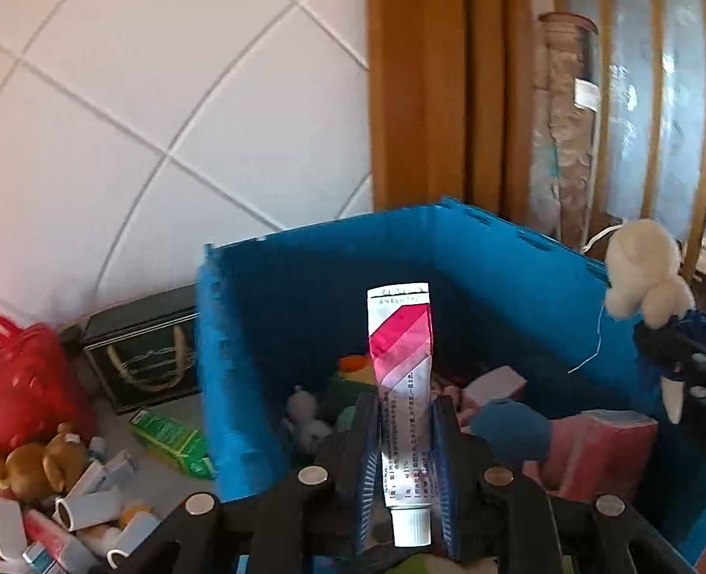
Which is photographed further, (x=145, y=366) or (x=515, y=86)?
(x=515, y=86)

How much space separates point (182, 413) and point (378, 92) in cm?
72.8

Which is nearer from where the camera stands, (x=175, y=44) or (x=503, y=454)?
(x=503, y=454)

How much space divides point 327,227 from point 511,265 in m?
0.267

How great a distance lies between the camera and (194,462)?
460 millimetres

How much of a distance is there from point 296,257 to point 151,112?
423 millimetres

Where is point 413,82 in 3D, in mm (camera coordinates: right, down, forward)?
(117, -444, 705)

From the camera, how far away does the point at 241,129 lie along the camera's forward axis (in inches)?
26.65

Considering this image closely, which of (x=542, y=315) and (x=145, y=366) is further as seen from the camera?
(x=145, y=366)

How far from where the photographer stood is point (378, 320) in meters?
0.126

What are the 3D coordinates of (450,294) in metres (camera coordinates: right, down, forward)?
(0.163, 0.011, 0.603)

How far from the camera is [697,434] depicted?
70 millimetres

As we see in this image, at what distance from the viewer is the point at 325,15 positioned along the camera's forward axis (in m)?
0.649

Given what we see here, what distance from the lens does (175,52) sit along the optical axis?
1.779 ft

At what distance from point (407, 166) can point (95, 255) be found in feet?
2.245

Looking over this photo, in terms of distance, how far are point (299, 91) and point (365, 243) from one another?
398mm

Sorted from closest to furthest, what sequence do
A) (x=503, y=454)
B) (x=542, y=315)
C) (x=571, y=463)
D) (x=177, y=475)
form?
(x=571, y=463), (x=503, y=454), (x=542, y=315), (x=177, y=475)

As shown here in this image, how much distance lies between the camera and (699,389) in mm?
82

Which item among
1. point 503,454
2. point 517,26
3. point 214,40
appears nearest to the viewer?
point 503,454

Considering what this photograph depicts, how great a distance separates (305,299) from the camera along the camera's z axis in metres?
0.563

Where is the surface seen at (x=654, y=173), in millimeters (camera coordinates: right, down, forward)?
(1016, -423, 918)

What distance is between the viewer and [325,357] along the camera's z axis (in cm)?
60.7

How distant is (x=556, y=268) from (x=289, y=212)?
0.576 meters
